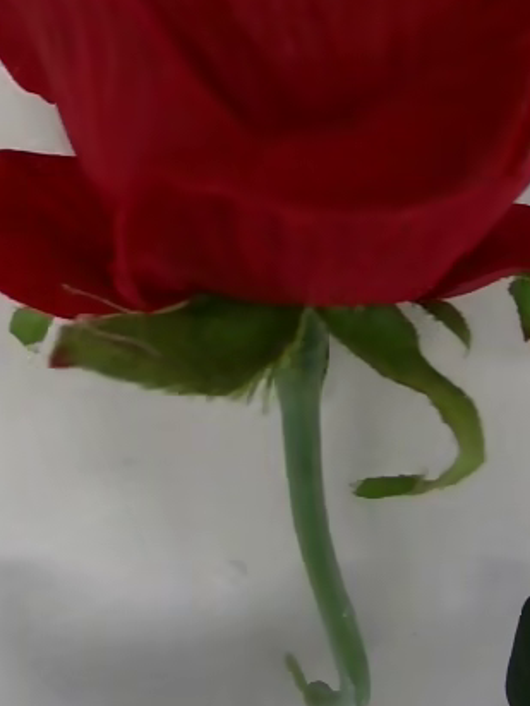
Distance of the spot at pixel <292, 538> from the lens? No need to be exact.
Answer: About 5 inches.
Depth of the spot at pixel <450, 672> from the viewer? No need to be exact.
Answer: About 6 inches.
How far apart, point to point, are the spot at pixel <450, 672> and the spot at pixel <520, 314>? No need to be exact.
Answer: About 3 inches.
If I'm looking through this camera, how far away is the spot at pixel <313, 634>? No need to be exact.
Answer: About 5 inches.
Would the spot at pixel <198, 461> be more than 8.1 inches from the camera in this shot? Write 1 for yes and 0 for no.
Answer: 0
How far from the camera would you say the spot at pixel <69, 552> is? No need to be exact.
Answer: About 5 inches.
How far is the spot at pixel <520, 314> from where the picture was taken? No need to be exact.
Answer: About 5 inches.
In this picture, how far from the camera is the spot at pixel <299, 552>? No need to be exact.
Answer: About 5 inches.
